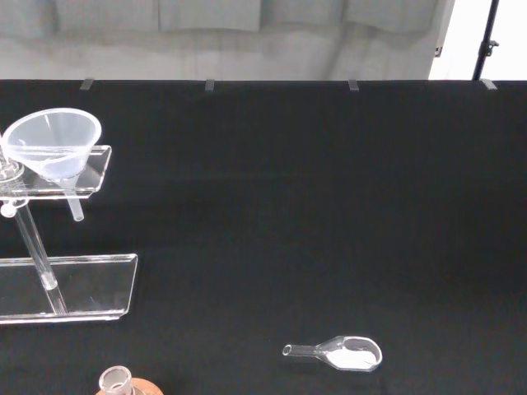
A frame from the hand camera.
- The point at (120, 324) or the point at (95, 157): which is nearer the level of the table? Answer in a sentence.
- It's the point at (120, 324).
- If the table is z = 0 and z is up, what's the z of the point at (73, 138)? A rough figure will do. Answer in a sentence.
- Its height is 0.21 m.
